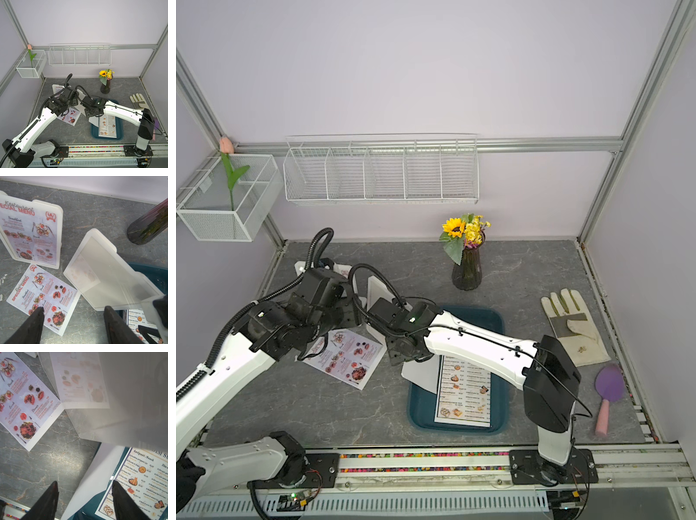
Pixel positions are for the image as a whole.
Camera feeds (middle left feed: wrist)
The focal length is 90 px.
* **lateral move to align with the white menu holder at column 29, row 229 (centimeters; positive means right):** -9.9
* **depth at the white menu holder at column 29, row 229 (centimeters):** 21.9
